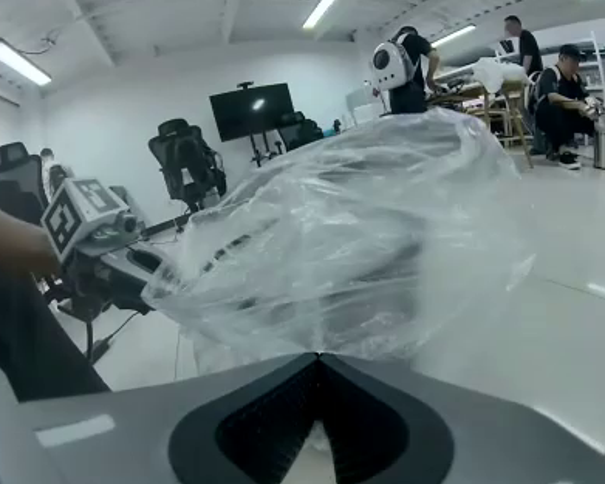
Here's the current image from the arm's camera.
Prompt: Which one is less deep in the scene, the spot at (464, 53) or the spot at (121, 183)?
Response: The spot at (121, 183).

Prompt: Between the spot at (206, 87) and the spot at (359, 31), which is further from where the shot was taken?
Response: The spot at (359, 31).

Prompt: Depth-wise, the spot at (300, 115) or the spot at (451, 88): which comes first?
Response: The spot at (451, 88).

Prompt: Estimate the camera's range to the spot at (229, 150). Round it.
Response: 3.6 metres.

